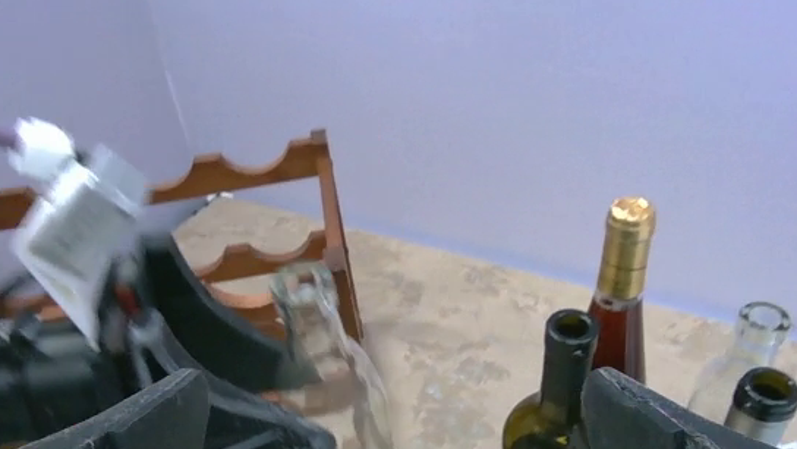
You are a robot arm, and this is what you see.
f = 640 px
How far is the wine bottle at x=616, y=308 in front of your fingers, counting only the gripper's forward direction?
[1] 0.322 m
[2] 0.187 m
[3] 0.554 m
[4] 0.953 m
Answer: 2
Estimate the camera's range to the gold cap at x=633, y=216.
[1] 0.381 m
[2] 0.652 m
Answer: 1
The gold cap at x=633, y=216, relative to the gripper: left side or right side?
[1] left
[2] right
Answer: 2
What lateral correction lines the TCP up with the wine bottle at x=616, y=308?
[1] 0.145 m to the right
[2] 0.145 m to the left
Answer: 1
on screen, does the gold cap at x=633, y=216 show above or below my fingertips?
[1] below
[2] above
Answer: 2
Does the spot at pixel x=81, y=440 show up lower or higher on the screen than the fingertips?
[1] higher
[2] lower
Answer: 2
